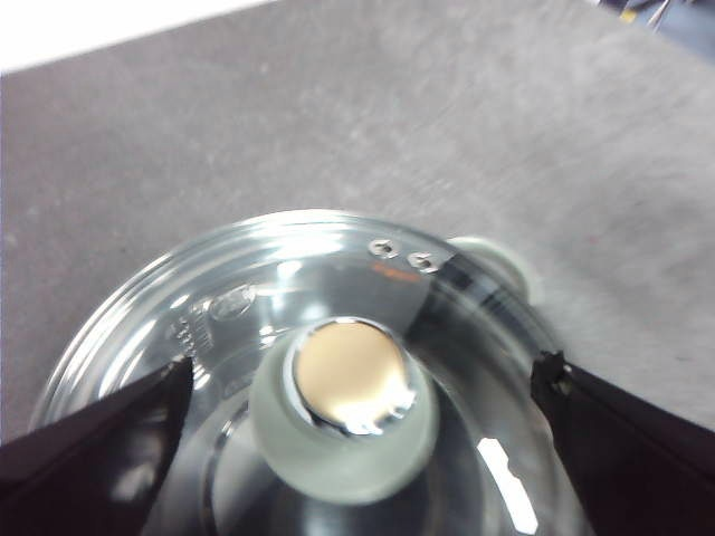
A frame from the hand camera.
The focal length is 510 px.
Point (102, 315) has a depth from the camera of 0.24m.
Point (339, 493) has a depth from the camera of 0.18m.
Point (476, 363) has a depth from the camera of 0.29m.
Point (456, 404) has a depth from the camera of 0.32m.
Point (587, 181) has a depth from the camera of 0.57m.
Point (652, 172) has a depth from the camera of 0.59m.
